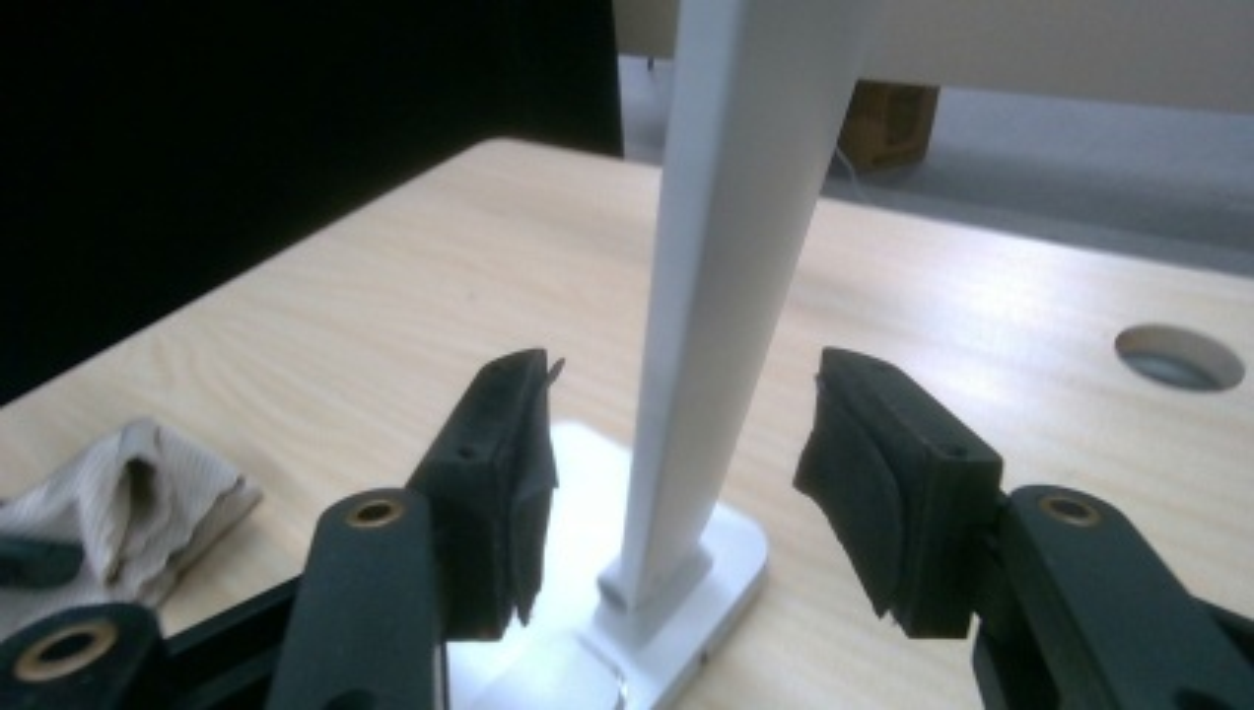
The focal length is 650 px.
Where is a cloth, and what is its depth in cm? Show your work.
Position in the image: (146, 498)
Edges: (66, 469), (156, 601)
Apparent size = √((156 - 66)² + (601 - 469)²) = 160 px
True size ≈ 6.6 cm
Distance = focal length × true size / apparent size = 650 × 6.6 / 160 = 26.8 cm
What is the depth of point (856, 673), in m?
0.215
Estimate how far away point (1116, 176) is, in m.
1.663
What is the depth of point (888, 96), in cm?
168.0
